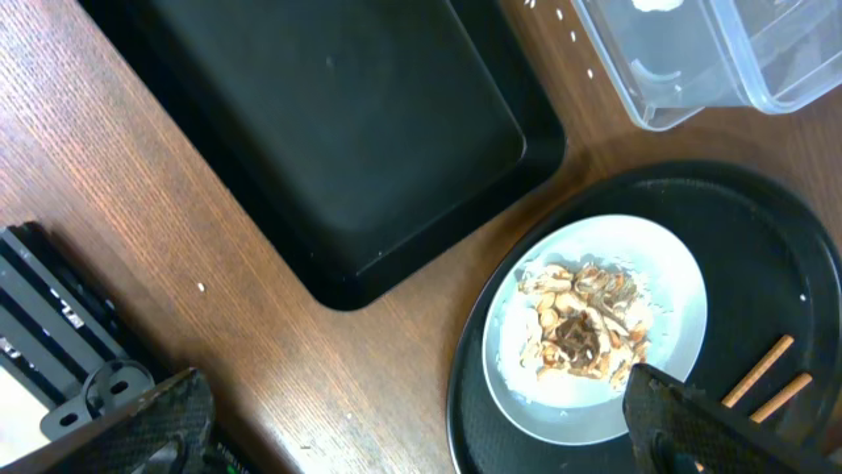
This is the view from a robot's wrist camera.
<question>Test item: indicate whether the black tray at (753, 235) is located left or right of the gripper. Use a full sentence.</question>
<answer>The lateral correction needed for the black tray at (753, 235) is to the right.</answer>
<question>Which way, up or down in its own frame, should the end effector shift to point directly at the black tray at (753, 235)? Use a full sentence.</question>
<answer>In the gripper frame, the vertical direction toward the black tray at (753, 235) is down.</answer>
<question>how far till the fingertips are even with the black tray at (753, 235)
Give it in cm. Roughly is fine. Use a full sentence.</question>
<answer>The gripper's remaining advance to be level with the black tray at (753, 235) is 25 cm.</answer>
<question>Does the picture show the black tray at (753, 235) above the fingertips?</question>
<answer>Yes.</answer>
